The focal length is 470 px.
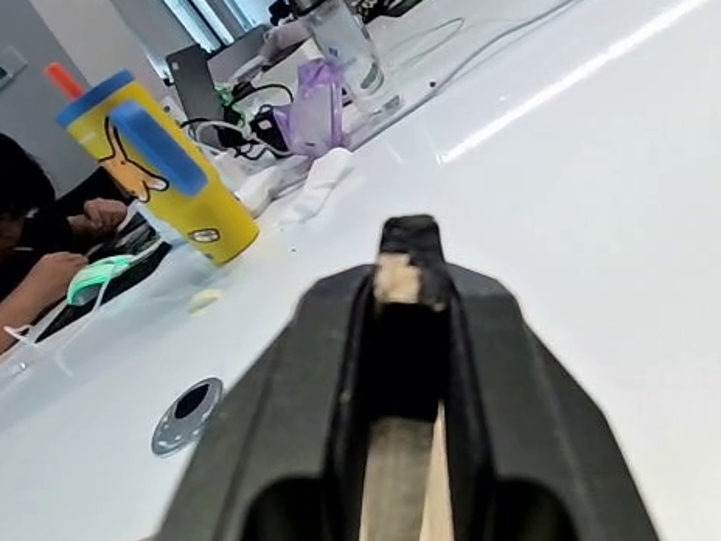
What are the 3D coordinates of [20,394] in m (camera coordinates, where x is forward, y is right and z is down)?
(0.596, -0.406, 0.148)

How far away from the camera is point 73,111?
45.6 cm

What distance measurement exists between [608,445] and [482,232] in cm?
23.1

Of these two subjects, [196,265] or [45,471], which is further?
[196,265]

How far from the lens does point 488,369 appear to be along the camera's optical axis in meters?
0.064

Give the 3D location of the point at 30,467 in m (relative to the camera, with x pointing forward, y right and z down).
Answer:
(0.419, -0.278, 0.166)

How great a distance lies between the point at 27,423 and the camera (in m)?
0.502

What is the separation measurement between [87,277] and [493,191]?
2.206 ft

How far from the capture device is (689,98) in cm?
25.0

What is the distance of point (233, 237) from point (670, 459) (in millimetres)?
449

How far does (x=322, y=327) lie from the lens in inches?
2.95

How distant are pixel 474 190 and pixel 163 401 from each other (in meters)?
0.277

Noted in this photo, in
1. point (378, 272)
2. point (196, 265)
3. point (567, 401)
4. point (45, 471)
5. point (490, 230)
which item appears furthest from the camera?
point (196, 265)

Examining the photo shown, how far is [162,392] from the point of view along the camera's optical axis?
37.9 cm

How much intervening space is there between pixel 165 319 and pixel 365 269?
0.461 m

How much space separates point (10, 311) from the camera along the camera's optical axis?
2.697ft

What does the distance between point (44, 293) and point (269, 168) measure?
0.485 metres

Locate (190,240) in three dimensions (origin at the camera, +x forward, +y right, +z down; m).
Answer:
(0.517, -0.181, -0.033)

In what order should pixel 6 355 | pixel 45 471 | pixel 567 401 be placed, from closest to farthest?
pixel 567 401 < pixel 45 471 < pixel 6 355

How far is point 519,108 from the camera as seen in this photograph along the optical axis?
0.367 meters

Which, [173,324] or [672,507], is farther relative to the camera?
[173,324]

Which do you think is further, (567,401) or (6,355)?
(6,355)

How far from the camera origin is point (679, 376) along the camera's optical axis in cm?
15.5
